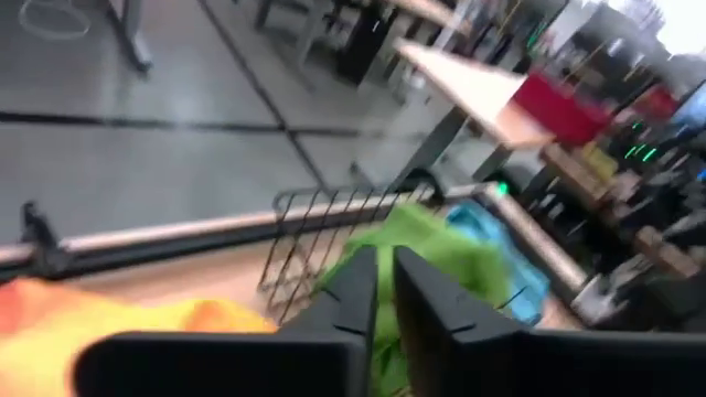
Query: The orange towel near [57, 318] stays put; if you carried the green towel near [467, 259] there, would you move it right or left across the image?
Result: Left
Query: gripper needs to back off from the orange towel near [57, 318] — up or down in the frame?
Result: Up
